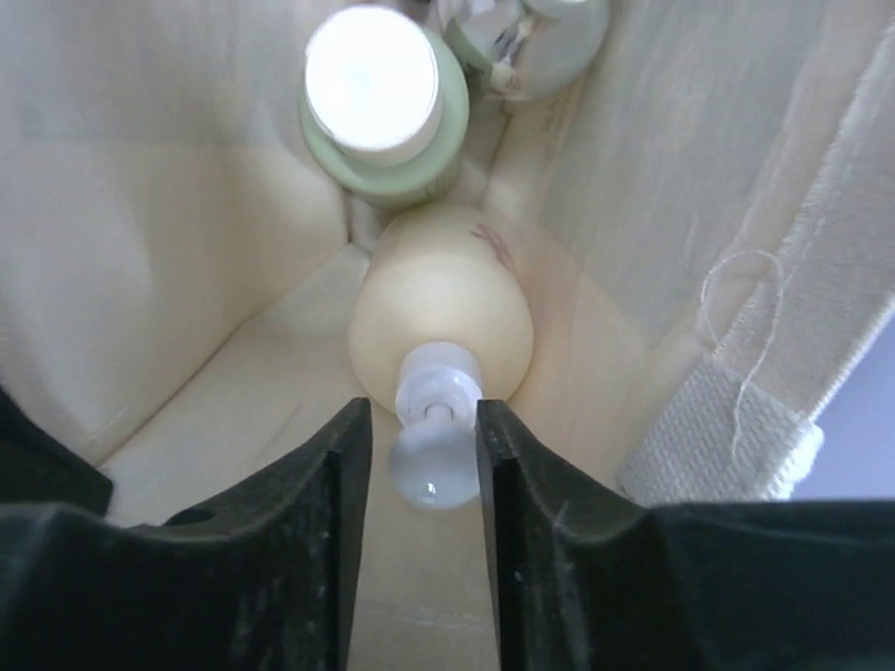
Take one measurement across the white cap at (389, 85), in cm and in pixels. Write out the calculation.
Real span ≈ 4.6 cm
Endpoints: (305, 85), (439, 85)
Apparent span = 439 - 305 = 134 px
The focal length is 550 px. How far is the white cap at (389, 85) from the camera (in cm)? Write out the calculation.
Distance from the camera = focal length * real span / apparent span = 550 * 4.6 / 134 = 18.9 cm
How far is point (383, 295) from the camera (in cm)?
21.7
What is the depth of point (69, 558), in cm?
3.3
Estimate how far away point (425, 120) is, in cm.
19.7
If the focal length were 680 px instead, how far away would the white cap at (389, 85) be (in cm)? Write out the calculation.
Distance from the camera = focal length * real span / apparent span = 680 * 4.6 / 134 = 23.3 cm
